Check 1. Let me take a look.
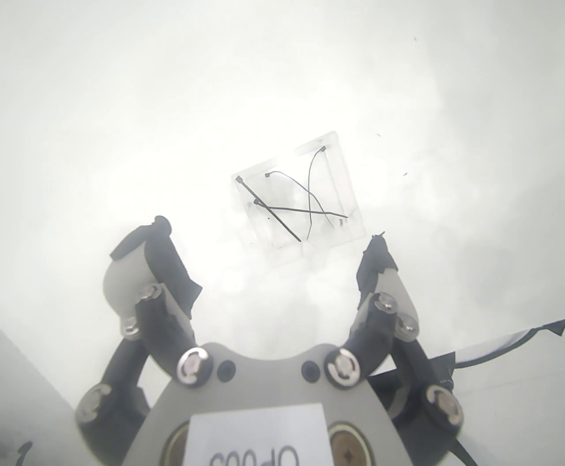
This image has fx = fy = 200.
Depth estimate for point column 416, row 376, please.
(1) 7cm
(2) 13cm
1

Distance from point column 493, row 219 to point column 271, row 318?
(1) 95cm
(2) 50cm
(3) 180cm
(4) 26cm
4

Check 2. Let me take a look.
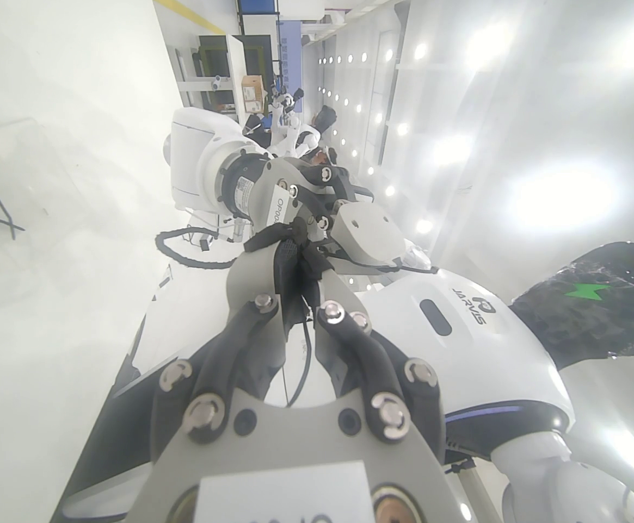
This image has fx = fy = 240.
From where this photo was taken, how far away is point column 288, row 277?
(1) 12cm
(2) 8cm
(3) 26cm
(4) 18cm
1

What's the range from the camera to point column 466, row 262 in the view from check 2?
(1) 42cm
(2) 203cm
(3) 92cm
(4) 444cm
4

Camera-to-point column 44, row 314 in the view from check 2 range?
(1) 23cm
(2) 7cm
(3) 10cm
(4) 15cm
1

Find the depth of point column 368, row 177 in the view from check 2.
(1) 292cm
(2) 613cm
2

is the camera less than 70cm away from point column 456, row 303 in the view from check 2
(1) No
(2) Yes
2

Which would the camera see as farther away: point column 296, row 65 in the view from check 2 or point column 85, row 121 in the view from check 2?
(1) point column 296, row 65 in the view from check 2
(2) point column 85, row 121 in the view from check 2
1

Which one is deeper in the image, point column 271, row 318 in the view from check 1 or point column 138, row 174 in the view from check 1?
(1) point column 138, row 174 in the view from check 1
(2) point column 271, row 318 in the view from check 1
2

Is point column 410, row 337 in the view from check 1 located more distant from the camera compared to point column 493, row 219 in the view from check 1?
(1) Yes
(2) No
2

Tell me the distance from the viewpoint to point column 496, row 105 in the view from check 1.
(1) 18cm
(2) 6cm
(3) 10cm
1

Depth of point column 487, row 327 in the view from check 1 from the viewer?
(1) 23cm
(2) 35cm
1

